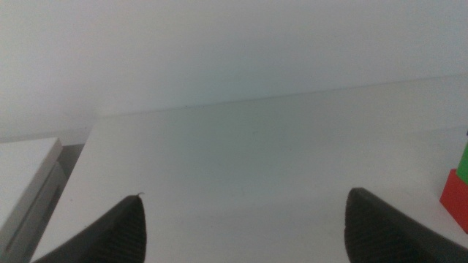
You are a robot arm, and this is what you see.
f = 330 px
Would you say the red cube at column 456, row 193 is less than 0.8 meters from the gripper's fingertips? yes
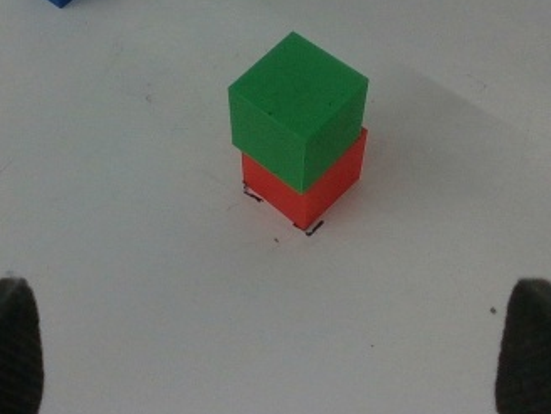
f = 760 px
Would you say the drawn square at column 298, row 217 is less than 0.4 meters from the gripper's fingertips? yes
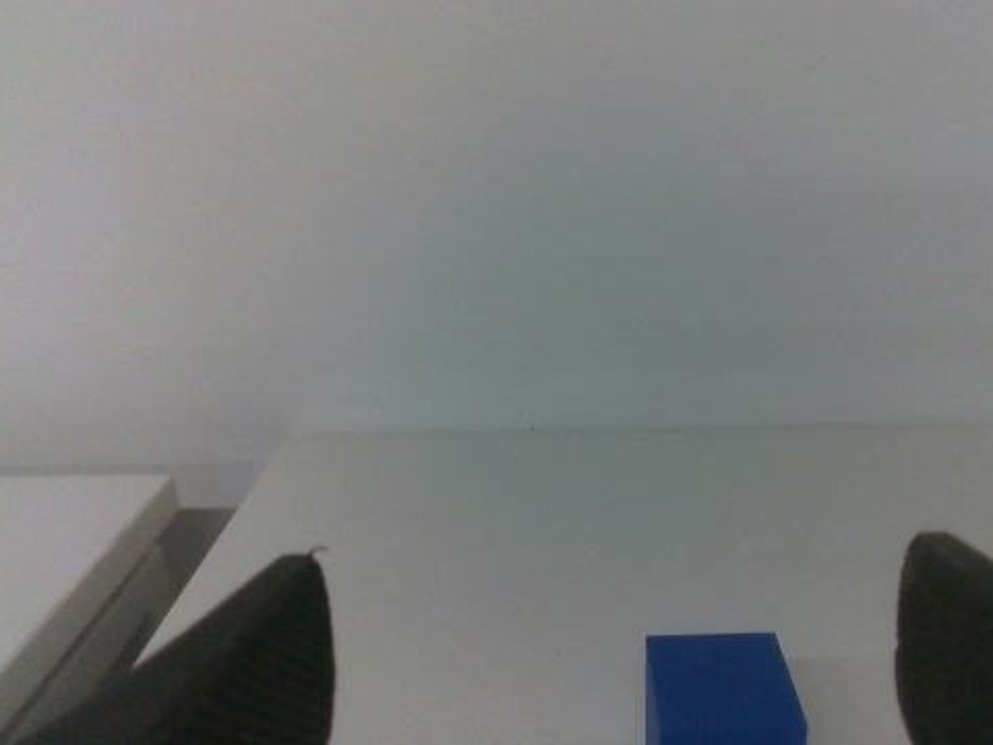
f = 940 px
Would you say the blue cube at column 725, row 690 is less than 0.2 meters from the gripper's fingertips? no
